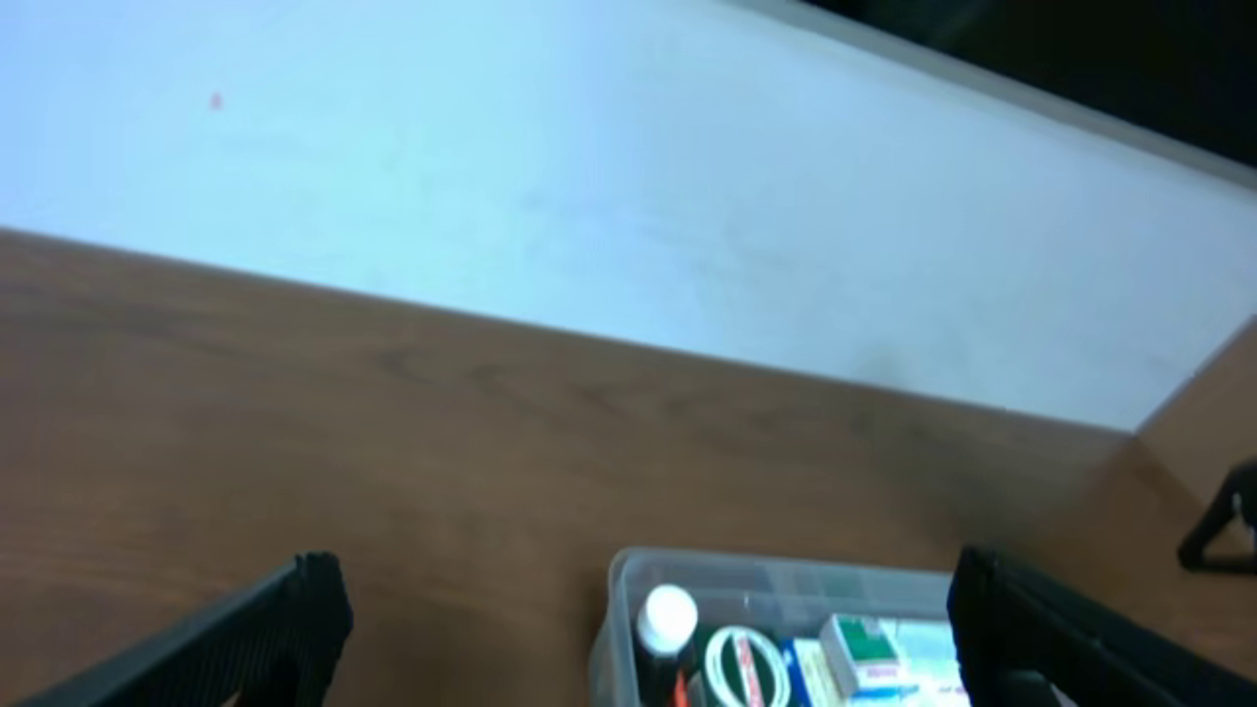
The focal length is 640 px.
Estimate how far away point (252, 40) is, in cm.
50.8
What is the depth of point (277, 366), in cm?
54.9
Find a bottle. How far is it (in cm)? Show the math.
Location: (664, 625)
Opposite edges: (635, 646), (686, 646)
Size in pixels = 686 - 635 = 51 px
Actual size ≈ 2.8 cm
Depth = focal length * actual size / size in pixels = 640 * 2.8 / 51 = 35.1 cm
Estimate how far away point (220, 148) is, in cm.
55.7
